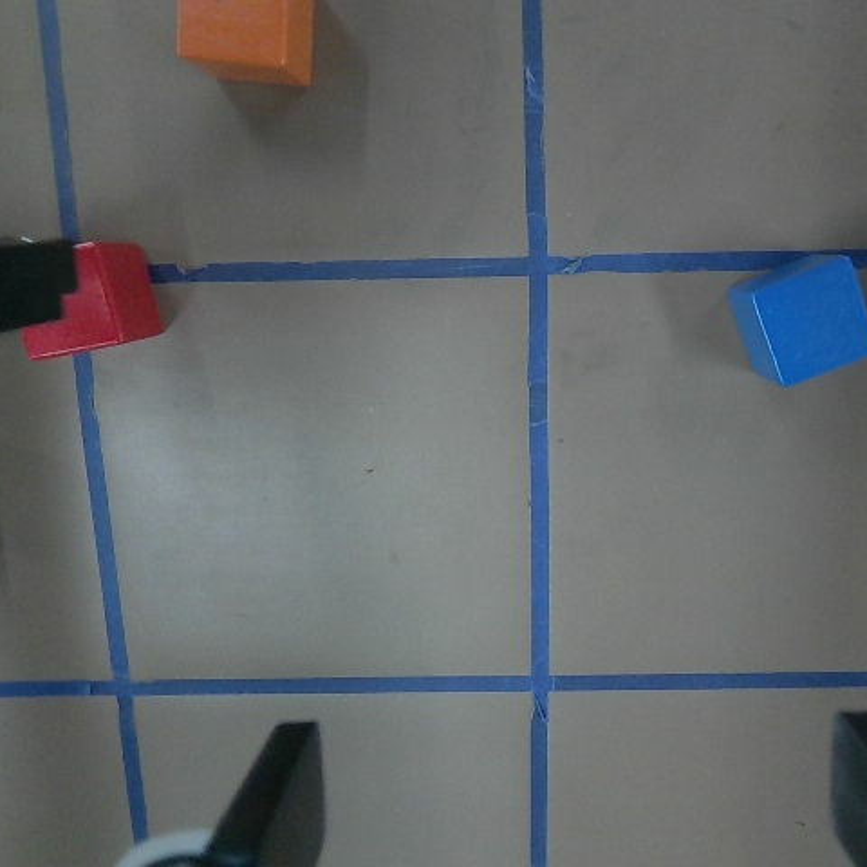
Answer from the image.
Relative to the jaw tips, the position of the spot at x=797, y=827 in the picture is lower.
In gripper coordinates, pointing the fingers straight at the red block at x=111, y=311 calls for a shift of 201 mm left and 92 mm up.
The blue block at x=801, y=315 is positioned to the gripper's right.
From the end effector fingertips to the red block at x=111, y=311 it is 328 mm.
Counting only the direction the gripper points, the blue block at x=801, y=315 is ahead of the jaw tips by 241 mm.
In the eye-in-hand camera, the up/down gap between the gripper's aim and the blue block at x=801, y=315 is 90 mm up.
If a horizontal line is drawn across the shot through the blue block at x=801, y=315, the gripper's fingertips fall below it.
